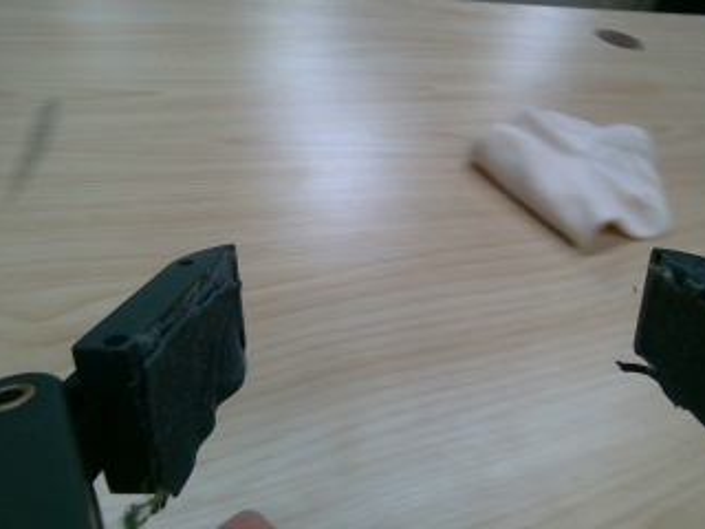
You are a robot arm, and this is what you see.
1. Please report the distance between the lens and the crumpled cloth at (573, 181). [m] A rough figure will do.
Around 0.24 meters.
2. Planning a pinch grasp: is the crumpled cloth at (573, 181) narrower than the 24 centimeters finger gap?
Yes.
